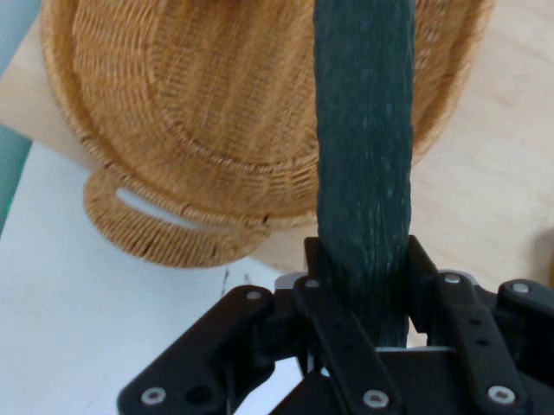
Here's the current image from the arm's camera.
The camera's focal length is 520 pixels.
[INFO] point [282, 241] depth value: 385 millimetres
[INFO] farther from viewpoint the cucumber at [363, 147] vs point [208, 282]: Point [208, 282]
[INFO] point [169, 176] compared to point [353, 87], nearer: Point [353, 87]
